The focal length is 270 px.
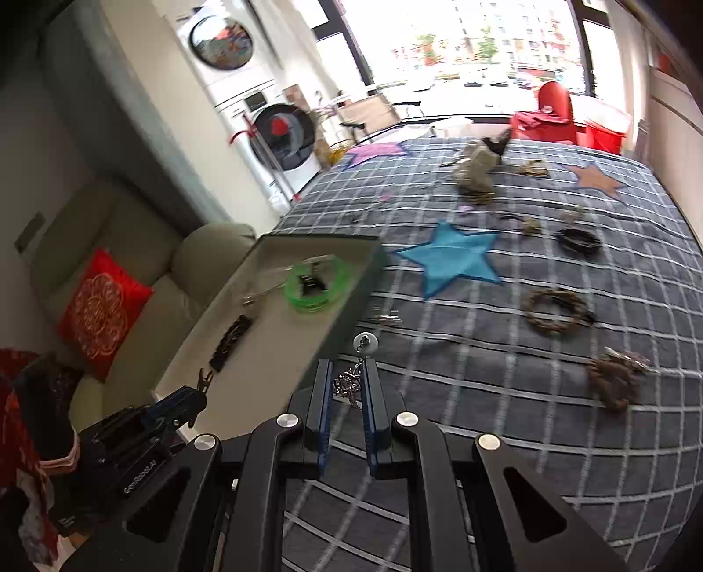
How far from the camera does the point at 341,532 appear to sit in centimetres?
14.9

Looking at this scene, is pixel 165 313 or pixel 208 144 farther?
pixel 208 144

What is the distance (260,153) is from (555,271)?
1.294 meters

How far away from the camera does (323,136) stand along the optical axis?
1.801 m

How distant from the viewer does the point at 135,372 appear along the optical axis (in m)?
0.535

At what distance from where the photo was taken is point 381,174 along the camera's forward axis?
470 millimetres

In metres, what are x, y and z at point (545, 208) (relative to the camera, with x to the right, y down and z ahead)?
(0.269, -0.123, 0.271)

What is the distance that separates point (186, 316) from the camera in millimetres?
583

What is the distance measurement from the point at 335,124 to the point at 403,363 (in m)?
2.135

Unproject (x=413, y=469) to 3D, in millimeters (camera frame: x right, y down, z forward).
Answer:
(18, 45, 60)

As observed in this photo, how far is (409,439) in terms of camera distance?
0.070 meters

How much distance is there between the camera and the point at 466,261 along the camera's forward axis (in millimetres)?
269

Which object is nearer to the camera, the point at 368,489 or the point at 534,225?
the point at 368,489

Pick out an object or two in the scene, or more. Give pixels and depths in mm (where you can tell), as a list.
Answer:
- black bracelet [578, 240]
- brown bead bracelet [613, 383]
- cloth [483, 396]: 182 mm
- silver chain pendant [353, 371]
- braided brown bracelet [556, 310]

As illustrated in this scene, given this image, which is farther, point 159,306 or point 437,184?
point 159,306

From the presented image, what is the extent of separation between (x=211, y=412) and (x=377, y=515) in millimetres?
208

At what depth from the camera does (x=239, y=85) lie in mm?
1201

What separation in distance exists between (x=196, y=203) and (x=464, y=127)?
5.542ft
